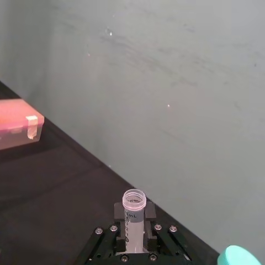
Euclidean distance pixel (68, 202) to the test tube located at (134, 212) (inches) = 8.1
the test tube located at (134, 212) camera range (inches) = 5.8
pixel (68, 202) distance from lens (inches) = 12.7
